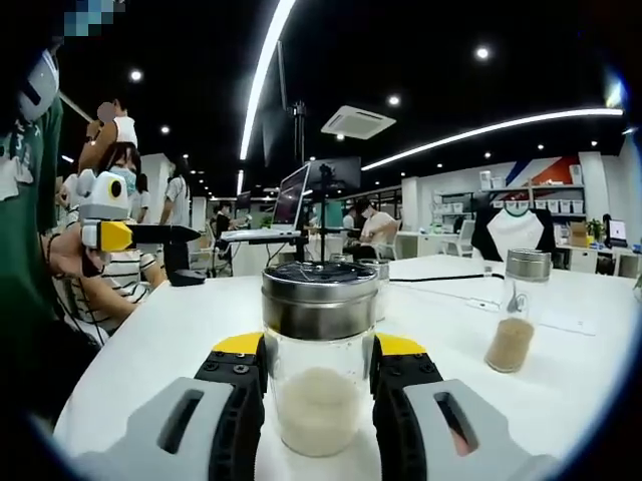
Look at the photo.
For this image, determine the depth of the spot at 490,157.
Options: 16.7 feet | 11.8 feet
11.8 feet
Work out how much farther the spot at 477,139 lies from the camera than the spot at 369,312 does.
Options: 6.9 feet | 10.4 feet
10.4 feet
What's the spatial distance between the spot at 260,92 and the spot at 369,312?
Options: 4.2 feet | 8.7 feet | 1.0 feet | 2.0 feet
8.7 feet
